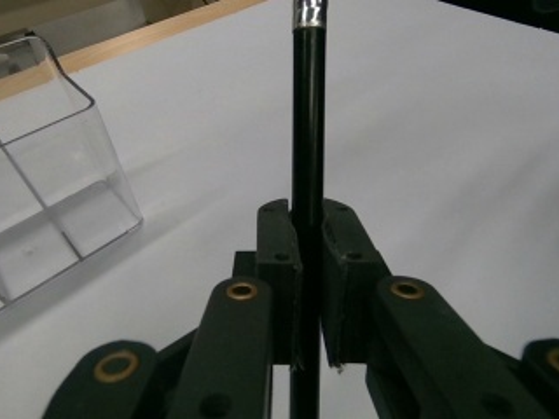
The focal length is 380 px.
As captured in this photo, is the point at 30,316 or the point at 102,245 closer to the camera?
the point at 30,316

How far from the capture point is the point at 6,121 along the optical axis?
195mm

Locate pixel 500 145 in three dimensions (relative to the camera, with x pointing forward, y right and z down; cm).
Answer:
(28.0, 16.0, -4.6)

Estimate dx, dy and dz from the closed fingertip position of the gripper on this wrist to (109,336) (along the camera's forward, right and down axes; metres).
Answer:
(0.072, -0.091, 0.057)

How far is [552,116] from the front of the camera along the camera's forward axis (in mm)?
303

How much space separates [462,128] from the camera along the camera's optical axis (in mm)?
295

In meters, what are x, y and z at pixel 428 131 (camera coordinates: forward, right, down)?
(0.292, 0.113, -0.059)

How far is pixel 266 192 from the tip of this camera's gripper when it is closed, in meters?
0.140

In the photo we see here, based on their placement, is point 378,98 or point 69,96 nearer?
point 69,96

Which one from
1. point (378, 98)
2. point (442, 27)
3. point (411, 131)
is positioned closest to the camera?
point (411, 131)

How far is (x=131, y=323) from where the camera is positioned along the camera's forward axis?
0.189m

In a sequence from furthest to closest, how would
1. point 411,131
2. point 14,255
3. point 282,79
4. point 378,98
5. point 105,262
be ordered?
point 282,79 > point 378,98 > point 411,131 > point 105,262 > point 14,255

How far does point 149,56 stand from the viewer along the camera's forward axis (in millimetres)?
383

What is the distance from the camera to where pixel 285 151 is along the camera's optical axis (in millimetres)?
280

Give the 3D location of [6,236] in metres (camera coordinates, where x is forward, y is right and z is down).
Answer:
(0.172, -0.129, 0.013)

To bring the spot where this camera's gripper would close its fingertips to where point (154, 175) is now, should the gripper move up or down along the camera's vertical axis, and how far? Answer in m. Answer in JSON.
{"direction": "up", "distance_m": 0.030}

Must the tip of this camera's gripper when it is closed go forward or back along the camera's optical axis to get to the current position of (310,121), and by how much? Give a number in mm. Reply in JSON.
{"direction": "back", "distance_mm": 32}

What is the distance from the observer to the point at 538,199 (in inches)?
9.56

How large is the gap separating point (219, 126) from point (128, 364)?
264mm

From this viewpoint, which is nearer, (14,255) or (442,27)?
(14,255)

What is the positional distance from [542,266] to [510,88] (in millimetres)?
191

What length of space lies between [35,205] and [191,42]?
11.45 inches

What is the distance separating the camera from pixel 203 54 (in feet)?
1.259

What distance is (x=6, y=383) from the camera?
6.66 inches

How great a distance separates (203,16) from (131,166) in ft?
1.044

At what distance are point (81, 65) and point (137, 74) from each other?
0.345 ft

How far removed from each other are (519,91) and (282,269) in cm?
34.6
